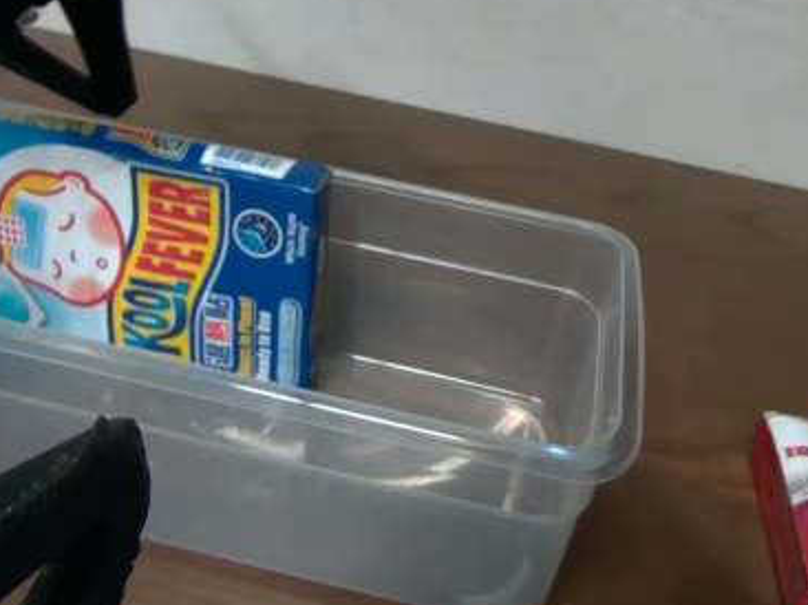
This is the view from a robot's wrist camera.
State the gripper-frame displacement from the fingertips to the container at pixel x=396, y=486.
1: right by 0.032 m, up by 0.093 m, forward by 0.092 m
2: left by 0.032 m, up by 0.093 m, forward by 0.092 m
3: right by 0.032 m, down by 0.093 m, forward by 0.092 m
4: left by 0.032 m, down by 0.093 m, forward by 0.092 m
4
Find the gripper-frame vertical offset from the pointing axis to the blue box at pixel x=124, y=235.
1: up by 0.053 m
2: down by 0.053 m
2
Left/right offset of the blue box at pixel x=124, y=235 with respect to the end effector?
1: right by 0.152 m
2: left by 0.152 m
2
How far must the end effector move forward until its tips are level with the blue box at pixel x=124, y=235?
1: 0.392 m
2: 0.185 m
2
